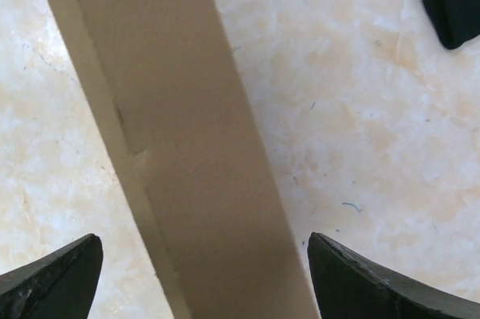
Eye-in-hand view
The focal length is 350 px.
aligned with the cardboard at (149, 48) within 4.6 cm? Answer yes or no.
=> No.
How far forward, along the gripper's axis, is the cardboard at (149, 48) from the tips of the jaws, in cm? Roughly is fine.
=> About 4 cm.
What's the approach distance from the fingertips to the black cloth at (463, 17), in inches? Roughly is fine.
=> About 9 in.
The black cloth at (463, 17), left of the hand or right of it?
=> Right.
